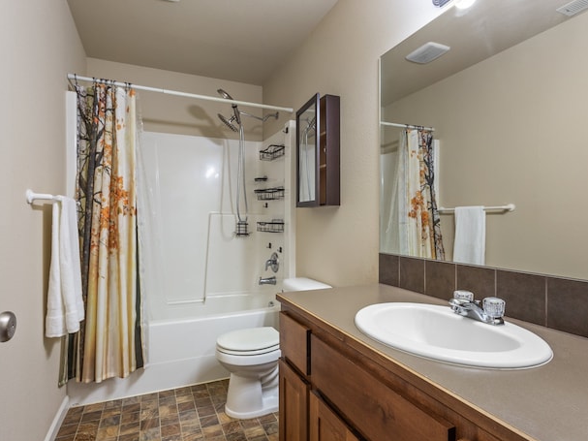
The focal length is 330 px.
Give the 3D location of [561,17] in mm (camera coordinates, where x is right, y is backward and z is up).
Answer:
(761, -924, 577)

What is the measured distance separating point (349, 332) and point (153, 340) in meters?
1.73

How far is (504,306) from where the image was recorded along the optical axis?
0.93 meters

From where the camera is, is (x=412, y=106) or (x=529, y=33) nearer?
(x=529, y=33)

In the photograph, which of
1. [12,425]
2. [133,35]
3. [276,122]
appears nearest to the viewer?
[12,425]

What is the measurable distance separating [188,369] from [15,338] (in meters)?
1.22

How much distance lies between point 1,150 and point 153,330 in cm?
143

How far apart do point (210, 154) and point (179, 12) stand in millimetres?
1266

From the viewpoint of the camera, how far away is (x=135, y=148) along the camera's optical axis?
211 centimetres

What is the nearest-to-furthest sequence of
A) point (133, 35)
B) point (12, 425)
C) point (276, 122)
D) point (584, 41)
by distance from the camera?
point (584, 41)
point (12, 425)
point (133, 35)
point (276, 122)

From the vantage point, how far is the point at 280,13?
2095 millimetres

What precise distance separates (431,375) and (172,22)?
99.8 inches

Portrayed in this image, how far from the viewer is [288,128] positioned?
99.1 inches

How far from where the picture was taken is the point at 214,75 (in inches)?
122

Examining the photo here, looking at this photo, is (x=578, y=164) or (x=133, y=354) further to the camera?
(x=133, y=354)

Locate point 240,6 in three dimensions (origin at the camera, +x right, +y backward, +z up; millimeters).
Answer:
(-335, -2031, 1346)

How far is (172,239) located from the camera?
9.74 ft

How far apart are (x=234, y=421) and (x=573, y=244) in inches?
71.6

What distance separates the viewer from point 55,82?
1777 mm

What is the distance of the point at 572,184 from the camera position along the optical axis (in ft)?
2.94

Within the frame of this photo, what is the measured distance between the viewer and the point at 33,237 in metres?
1.43

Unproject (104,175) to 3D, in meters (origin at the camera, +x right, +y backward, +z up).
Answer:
(-1.17, -1.99, 0.27)

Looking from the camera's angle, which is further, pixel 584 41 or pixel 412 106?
pixel 412 106
